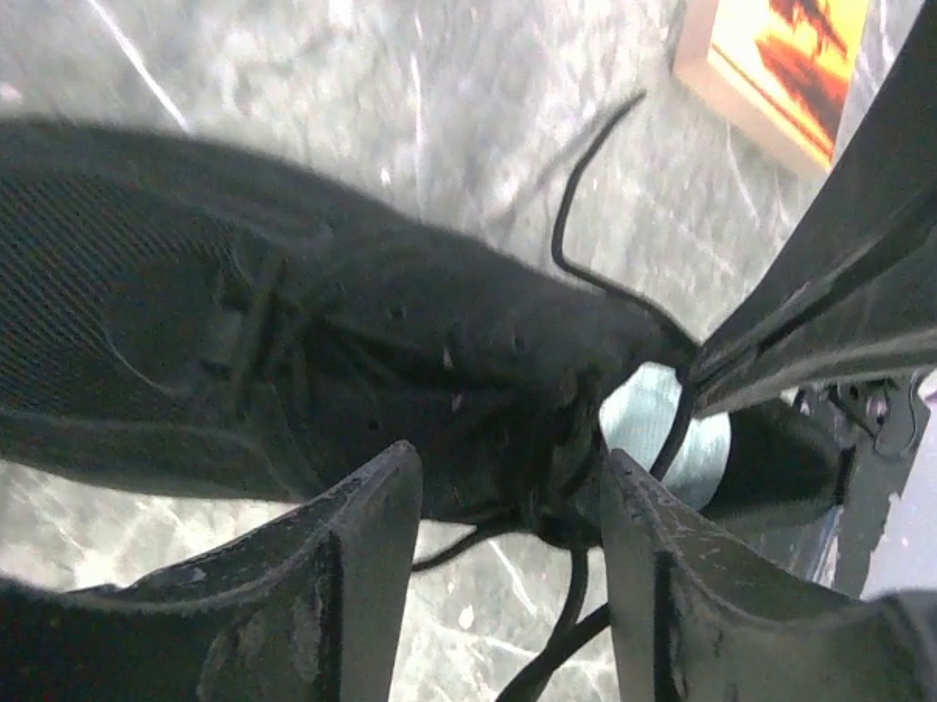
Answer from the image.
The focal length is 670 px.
### In the picture, if the orange booklet slid a little to the right, would the sideways gap between the orange booklet and the black shoe widen?
Yes

### To drag a selection box from the center of the black shoe to the center of the orange booklet in top-origin pixel coordinates, would the y displacement be positive or negative?
Negative

### Relative to the orange booklet, which way, right or left in the camera view, is the gripper's sideways misalignment?
Left

### Pulled directly away from the camera, would the orange booklet lead the way ahead of the black shoe?
Yes

### Measuring sideways from the black shoe, which edge of the frame, right or left, could a ruler reach only in the longest distance?
Right

### When painting this scene from back to front, would the black shoe be painted after the orange booklet?
Yes

